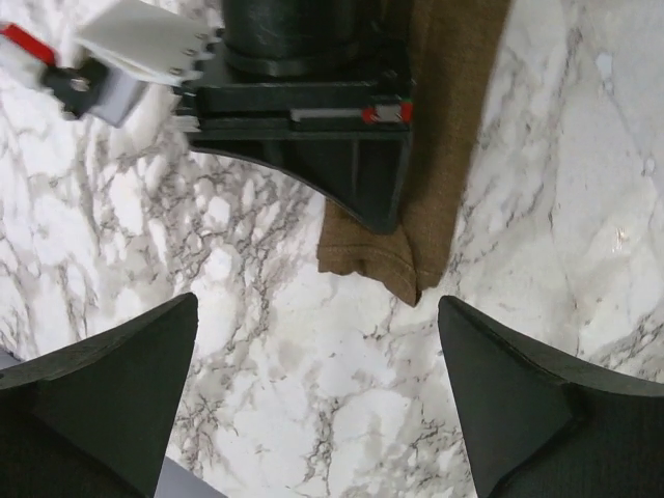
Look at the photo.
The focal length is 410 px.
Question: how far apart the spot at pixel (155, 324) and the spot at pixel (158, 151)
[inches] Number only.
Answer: 10

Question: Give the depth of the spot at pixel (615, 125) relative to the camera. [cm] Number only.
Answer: 20

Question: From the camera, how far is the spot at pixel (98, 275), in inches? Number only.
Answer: 15

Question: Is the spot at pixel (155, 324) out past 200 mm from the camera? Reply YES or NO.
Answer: NO.

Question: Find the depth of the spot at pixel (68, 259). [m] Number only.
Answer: 0.41

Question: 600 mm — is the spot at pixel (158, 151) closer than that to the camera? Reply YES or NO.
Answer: YES.

